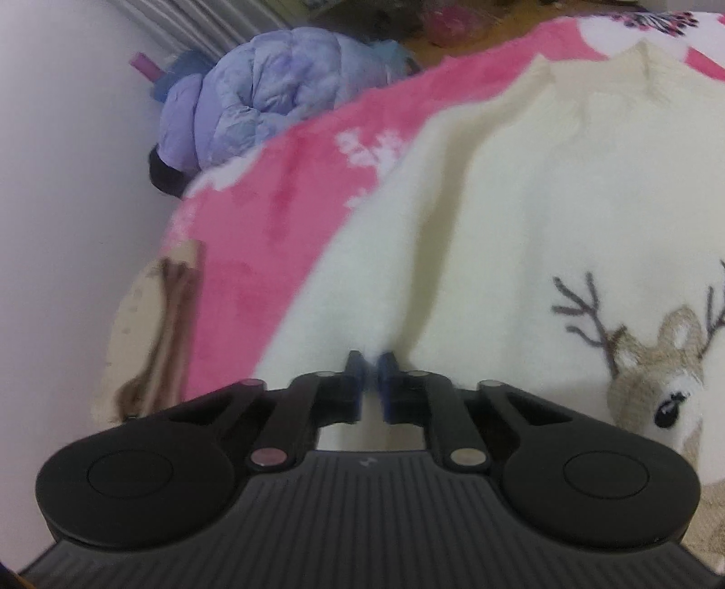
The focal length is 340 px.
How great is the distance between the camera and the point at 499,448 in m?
0.066

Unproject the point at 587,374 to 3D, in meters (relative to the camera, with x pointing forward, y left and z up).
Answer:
(0.113, -0.089, -0.036)

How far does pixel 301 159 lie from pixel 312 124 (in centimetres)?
5.6

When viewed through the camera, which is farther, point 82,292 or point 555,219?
point 82,292

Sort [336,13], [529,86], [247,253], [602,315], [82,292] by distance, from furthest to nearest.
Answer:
[336,13], [82,292], [247,253], [529,86], [602,315]

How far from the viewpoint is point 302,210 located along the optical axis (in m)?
0.276

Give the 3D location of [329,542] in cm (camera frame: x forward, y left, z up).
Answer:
(3.8, 0.6, -3.7)

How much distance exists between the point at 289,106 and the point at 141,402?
2.090 ft

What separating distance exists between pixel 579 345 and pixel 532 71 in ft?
0.646

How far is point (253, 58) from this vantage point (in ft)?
2.093

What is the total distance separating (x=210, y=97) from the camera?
2.147 feet

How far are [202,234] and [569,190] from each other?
0.388 meters

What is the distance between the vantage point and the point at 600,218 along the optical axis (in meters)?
0.133

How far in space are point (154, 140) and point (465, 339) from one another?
1.378 m

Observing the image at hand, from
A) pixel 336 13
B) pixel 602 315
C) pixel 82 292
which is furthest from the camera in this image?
pixel 336 13

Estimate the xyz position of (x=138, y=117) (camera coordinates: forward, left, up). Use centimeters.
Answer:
(95.7, 88.7, 64.4)

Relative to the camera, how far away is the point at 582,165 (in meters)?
0.147

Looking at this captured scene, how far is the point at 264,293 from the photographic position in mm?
256

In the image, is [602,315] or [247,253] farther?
[247,253]

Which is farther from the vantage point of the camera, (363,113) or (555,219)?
(363,113)

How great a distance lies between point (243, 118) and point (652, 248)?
75.4cm

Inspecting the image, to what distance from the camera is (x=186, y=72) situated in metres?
0.926

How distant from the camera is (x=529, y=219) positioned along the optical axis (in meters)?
0.155
